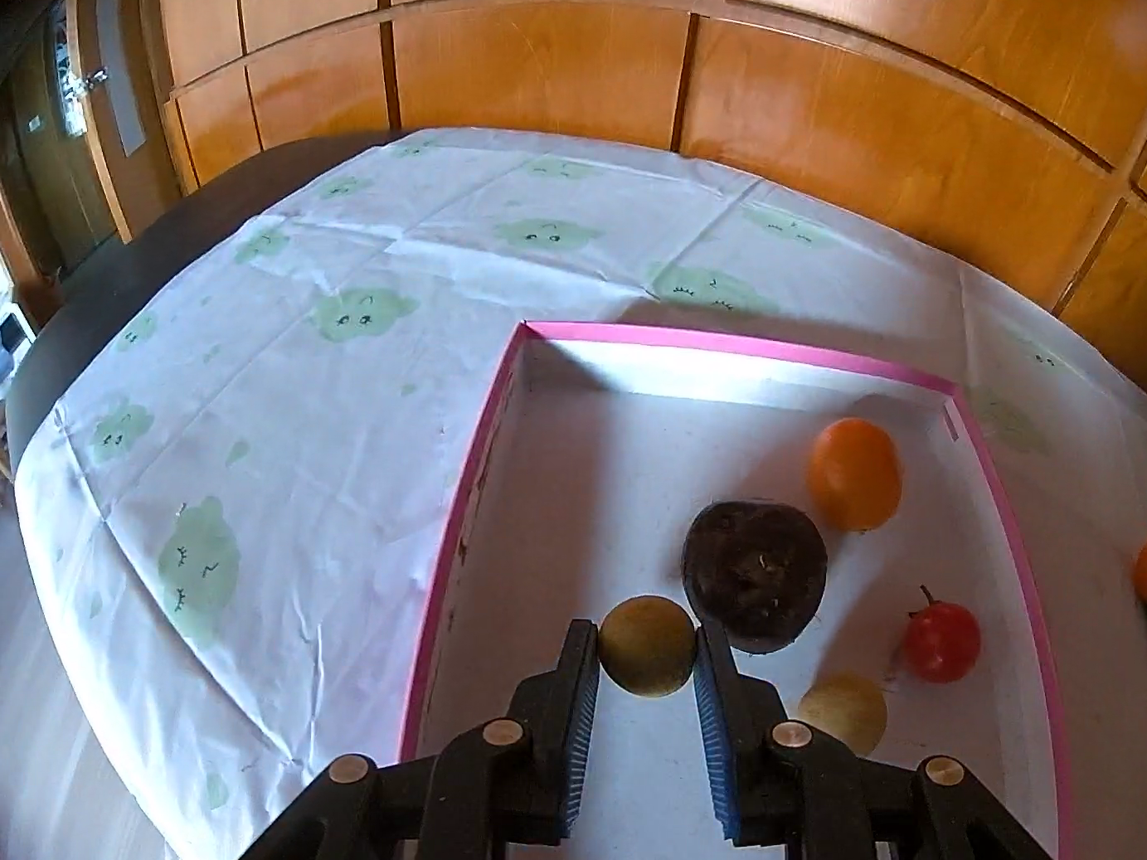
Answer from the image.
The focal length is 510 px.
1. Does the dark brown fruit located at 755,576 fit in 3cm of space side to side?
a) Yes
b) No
b) No
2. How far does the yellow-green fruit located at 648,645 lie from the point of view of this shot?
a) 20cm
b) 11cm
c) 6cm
b) 11cm
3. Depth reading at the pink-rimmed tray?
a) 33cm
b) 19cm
b) 19cm
